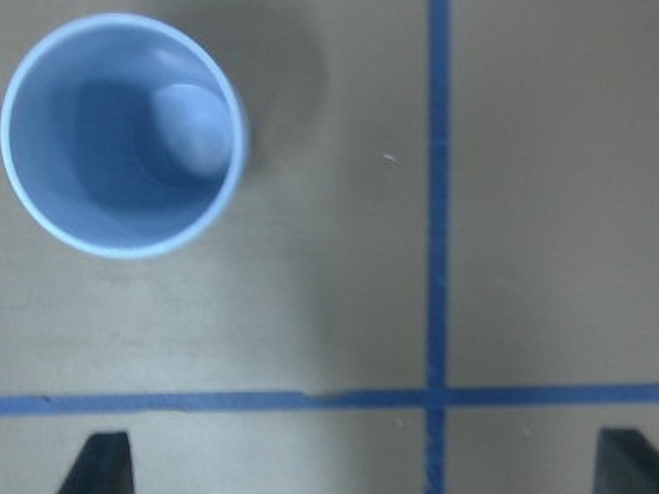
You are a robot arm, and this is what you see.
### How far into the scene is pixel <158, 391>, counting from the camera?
0.36 m.

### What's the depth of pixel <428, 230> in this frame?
0.35 m.

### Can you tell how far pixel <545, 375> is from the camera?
0.36 m.

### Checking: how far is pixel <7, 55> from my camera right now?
0.35 m.

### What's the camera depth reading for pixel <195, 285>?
0.36 m.

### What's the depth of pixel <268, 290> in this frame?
0.36 m.

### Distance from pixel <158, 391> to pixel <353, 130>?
0.15 m.

